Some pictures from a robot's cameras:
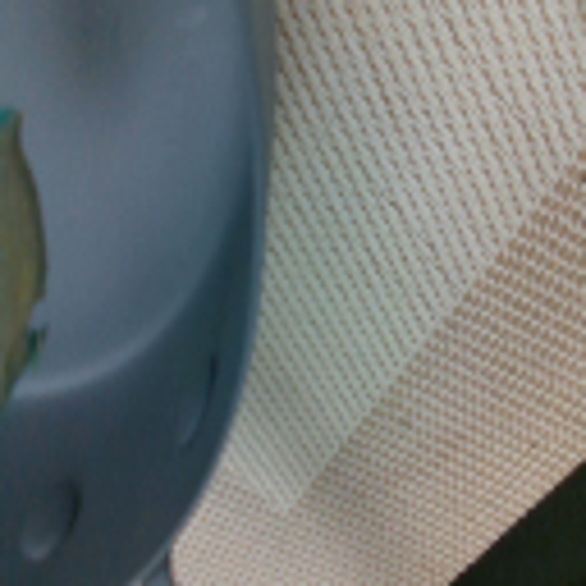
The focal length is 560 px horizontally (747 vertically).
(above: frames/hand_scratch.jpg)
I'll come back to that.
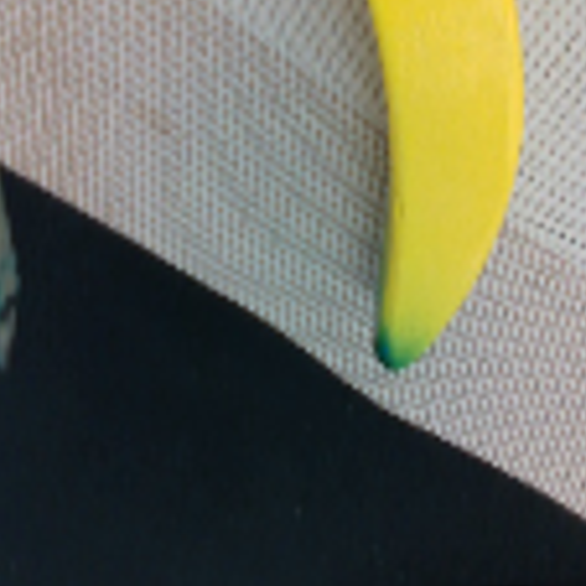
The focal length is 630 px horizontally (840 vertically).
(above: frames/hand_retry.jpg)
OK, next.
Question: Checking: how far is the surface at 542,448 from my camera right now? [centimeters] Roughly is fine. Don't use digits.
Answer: Sixteen centimetres.

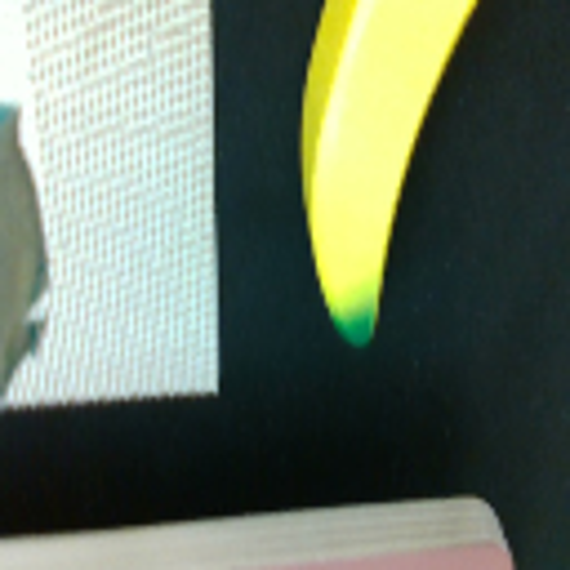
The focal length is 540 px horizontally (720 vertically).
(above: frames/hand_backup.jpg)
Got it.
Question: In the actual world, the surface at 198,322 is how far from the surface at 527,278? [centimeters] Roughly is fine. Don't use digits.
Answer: Nine centimetres.

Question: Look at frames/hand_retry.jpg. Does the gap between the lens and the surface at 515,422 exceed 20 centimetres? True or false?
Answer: False.

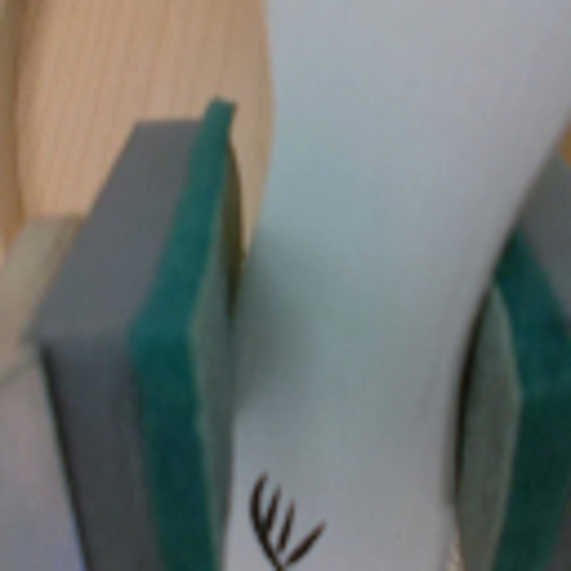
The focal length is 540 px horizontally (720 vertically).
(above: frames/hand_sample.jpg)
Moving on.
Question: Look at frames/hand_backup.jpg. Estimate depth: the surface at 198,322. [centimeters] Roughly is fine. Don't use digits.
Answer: Fourteen centimetres.

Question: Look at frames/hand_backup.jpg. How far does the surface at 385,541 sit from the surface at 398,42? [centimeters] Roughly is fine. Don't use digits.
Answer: Nine centimetres.

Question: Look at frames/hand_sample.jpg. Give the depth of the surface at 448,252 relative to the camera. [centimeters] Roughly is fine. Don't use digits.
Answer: Six centimetres.

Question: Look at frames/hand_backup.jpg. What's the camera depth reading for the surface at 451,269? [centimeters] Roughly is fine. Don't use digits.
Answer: Fourteen centimetres.

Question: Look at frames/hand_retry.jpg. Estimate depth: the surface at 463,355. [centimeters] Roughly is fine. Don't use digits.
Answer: Fifteen centimetres.

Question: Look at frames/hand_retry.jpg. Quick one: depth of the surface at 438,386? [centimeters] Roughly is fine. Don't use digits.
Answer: Fifteen centimetres.

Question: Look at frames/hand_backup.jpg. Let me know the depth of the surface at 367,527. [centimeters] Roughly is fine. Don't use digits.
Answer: Fourteen centimetres.

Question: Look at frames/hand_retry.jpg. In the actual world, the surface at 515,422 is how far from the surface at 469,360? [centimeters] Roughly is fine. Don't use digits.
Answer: Two centimetres.

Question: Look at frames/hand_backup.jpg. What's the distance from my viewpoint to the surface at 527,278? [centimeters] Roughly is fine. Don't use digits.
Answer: Fourteen centimetres.

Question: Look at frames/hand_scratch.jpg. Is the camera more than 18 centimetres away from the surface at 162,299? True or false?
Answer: False.

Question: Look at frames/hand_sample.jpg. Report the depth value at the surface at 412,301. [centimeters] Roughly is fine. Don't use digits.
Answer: Six centimetres.

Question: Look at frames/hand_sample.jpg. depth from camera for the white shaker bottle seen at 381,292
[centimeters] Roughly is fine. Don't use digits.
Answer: Six centimetres.

